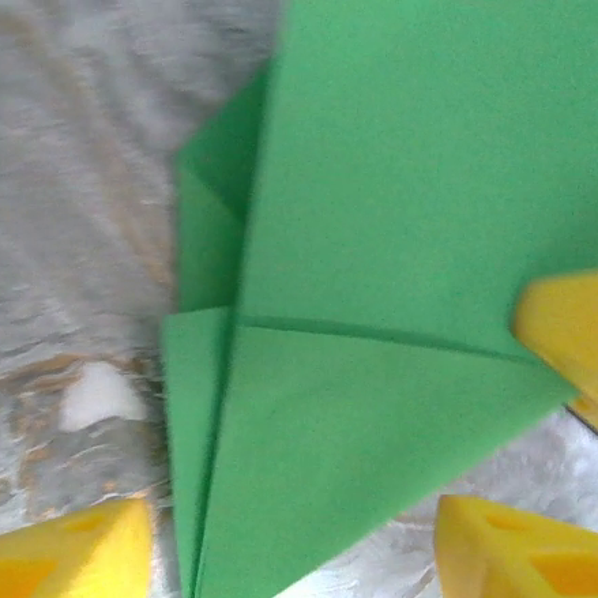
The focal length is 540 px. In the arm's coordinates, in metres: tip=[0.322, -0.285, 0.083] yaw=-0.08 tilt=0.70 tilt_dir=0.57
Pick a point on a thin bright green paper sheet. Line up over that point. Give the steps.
Thin bright green paper sheet: pixel (450, 147)
Where the gripper would land: (172, 453)
Error right in the image ≈ 0.059 m
Error up in the image ≈ 0.078 m
Image right, in the arm's axes = (cos(yaw), sin(yaw)) = (cos(-0.08), sin(-0.08)) = (0.997, -0.080)
Image up, in the arm's axes = (-sin(yaw), cos(yaw)) = (0.080, 0.997)
Move = error right · image right + error up · image up = 0.059 · (0.997, -0.080) + 0.078 · (0.080, 0.997) = (0.065, 0.073) m
Target = tip + move = (0.322, -0.285) + (0.065, 0.073) = (0.387, -0.212) m
Distance to move = √(0.065² + 0.073²) = 0.098 m
Lined up before moving (within 0.02 m)? 0.098 ≥ 0.02, so no
